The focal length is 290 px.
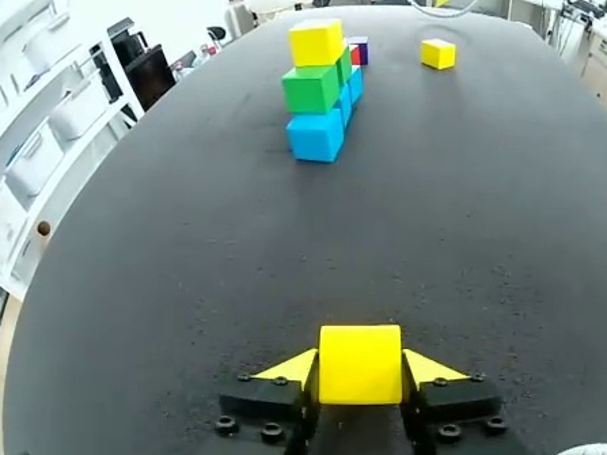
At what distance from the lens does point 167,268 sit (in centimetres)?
18.0

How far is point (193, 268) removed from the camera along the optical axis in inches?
6.87

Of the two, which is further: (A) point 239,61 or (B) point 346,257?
(A) point 239,61

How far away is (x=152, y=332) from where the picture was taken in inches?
6.03

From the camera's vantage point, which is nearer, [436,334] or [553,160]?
[436,334]

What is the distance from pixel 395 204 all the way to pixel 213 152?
17.1 centimetres

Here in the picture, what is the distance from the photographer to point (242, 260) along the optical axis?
0.169m

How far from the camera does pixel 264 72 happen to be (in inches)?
13.85

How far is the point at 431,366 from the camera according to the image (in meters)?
0.082

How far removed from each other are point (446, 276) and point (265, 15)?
2195 millimetres

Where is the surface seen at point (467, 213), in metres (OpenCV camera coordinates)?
(0.098, -0.009, 0.152)

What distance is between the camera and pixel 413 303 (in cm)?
12.9

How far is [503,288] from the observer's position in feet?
0.392

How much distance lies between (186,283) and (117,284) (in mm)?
73

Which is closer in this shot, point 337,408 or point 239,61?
point 337,408

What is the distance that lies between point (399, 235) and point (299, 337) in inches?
3.08

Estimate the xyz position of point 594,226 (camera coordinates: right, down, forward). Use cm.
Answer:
(19.7, -0.5, 12.0)

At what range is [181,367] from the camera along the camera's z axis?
13.6 centimetres

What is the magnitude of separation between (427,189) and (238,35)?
3119mm

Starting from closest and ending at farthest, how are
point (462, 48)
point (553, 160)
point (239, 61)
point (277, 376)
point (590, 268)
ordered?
point (277, 376) → point (590, 268) → point (553, 160) → point (462, 48) → point (239, 61)

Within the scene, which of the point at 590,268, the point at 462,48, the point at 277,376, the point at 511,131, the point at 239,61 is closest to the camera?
the point at 277,376

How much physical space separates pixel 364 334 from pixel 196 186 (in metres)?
0.184

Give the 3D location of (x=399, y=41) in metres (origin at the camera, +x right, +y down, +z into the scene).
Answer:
(0.132, -0.291, 0.355)
